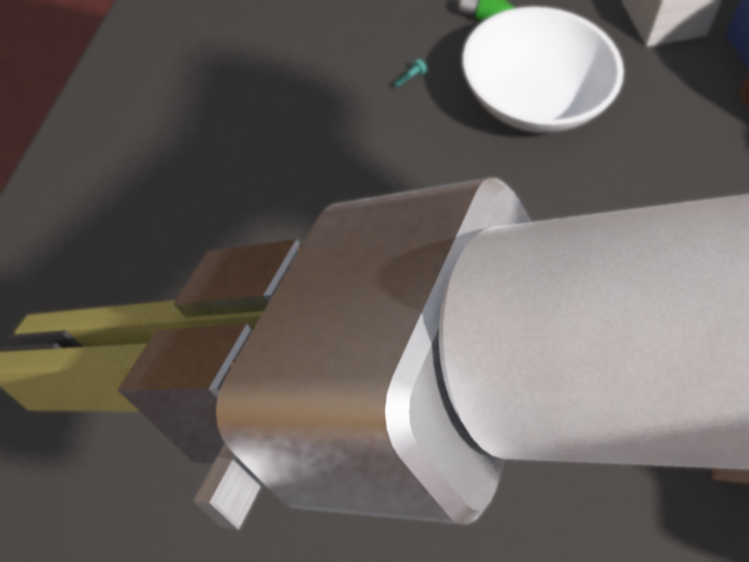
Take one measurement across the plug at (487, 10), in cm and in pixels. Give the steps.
True size ≈ 3.4 cm
Edge pixels: (459, 10), (508, 10)
Size in the image = 508 - 459 = 49 px
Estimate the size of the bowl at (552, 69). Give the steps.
True size ≈ 9.7 cm
Edge pixels: (465, 69), (622, 69)
Size in the image = 622 - 465 = 157 px
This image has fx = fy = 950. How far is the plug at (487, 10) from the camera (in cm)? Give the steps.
Depth = focal length · true size / size in the image = 950 · 3.4 / 49 = 65.9 cm
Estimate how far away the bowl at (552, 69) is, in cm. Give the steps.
Depth = focal length · true size / size in the image = 950 · 9.7 / 157 = 58.7 cm
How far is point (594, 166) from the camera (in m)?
0.589
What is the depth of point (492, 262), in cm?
16.9
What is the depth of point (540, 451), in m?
0.169
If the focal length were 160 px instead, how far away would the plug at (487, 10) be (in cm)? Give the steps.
Depth = focal length · true size / size in the image = 160 · 3.4 / 49 = 11.1 cm
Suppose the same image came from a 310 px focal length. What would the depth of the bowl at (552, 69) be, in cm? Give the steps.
Depth = focal length · true size / size in the image = 310 · 9.7 / 157 = 19.2 cm
